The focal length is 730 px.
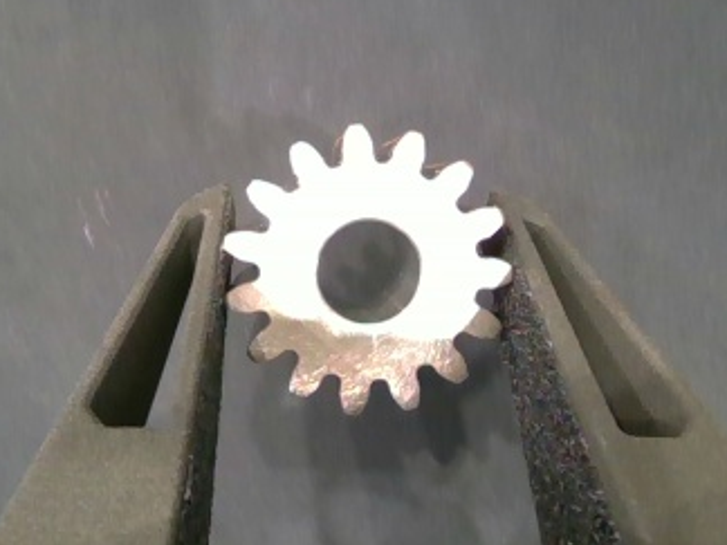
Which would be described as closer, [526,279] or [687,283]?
[526,279]

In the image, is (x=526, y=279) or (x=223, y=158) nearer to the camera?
(x=526, y=279)

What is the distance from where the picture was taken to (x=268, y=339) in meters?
0.10

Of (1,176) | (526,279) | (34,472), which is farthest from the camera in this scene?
(1,176)

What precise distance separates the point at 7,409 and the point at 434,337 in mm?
105

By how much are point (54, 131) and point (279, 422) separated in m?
0.08

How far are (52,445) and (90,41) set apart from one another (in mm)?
117

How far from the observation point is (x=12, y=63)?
0.519ft

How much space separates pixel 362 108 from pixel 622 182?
61 mm

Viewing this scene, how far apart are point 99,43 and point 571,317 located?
12.1cm

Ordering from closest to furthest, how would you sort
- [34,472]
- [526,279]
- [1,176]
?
[34,472]
[526,279]
[1,176]

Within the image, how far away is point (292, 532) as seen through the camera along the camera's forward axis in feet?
0.53

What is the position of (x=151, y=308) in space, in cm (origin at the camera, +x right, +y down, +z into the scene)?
(-2.7, 0.5, 9.2)

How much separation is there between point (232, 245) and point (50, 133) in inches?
3.23

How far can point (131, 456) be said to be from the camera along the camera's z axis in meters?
0.07

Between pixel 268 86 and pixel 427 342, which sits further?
pixel 268 86

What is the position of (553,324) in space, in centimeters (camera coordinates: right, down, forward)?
(2.3, 0.6, 9.4)

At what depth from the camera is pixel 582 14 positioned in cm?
16.8

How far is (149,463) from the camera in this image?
0.07 meters

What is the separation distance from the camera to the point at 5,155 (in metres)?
0.16

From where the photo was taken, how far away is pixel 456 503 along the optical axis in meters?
0.17

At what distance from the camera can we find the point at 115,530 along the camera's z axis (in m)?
0.07

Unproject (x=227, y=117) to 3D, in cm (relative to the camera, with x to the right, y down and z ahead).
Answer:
(-3.1, -3.5, 16.2)
